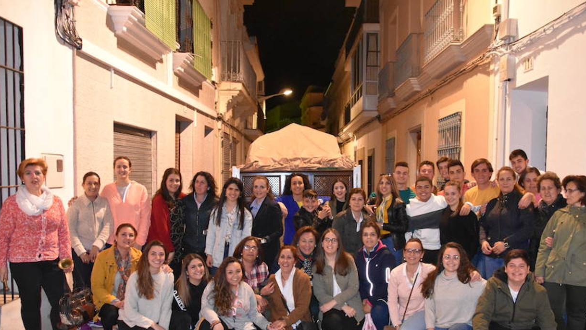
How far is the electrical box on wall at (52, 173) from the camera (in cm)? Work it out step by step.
Opposite edges: (52, 154), (53, 188)
Actual size ≈ 38.1 cm
Size in the image = √((53 - 52)² + (188 - 154)²) = 34 px
Focal length ≈ 560 px
Distance = focal length · actual size / size in the image = 560 · 38.1 / 34 = 627.5 cm
